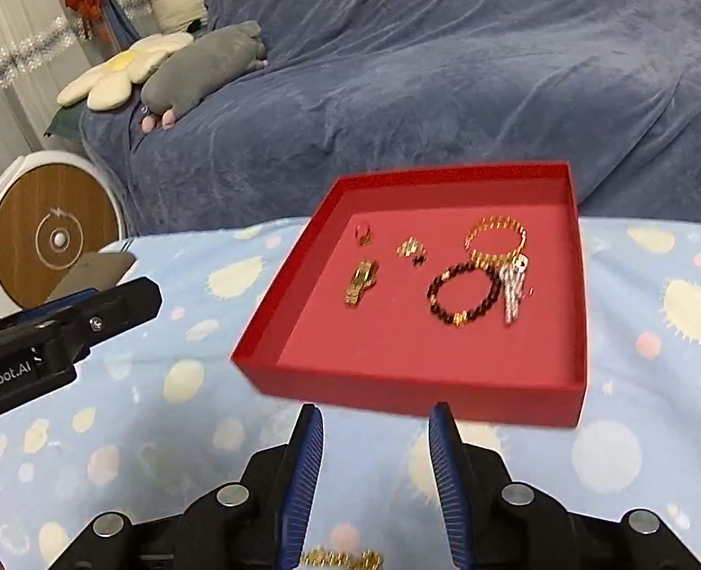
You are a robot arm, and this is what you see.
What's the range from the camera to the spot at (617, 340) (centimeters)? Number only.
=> 25.7
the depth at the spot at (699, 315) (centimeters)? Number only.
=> 24.4
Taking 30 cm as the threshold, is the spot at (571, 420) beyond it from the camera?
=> no
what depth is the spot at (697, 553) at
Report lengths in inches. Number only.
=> 5.5
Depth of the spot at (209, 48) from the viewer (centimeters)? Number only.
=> 109.8
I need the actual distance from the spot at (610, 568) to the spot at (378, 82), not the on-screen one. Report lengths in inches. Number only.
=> 35.1
